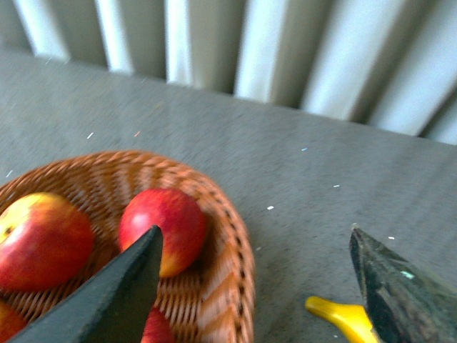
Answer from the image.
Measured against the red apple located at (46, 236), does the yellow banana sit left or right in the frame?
right
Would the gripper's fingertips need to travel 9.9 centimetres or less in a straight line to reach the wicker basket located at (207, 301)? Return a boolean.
false
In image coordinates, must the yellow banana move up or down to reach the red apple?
up
